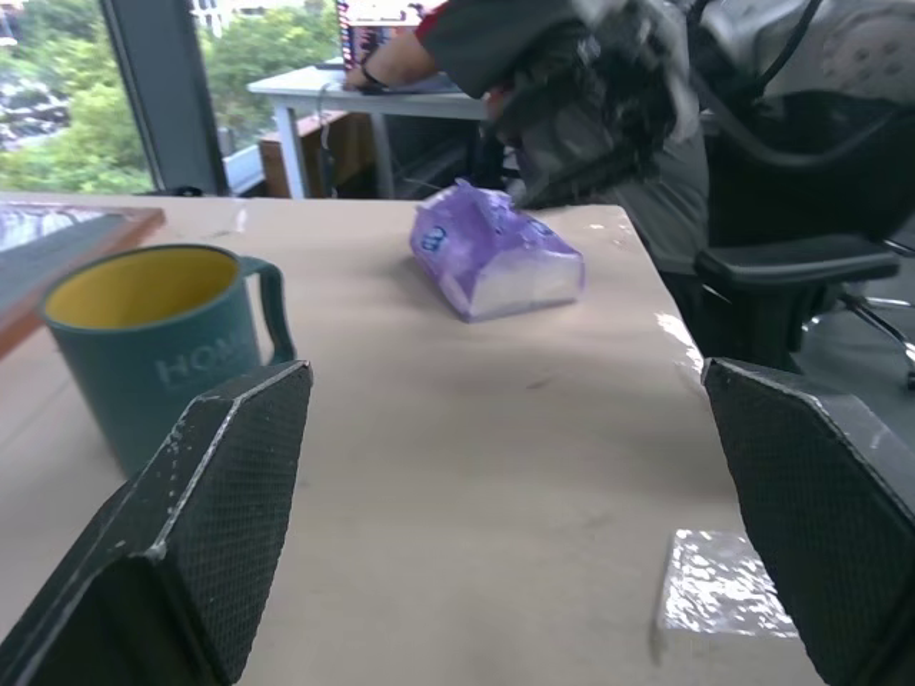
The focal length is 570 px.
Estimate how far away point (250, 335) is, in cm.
25.5
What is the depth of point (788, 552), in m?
0.076
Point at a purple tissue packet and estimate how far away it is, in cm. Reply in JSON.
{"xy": [495, 266], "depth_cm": 36.4}
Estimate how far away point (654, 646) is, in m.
0.197
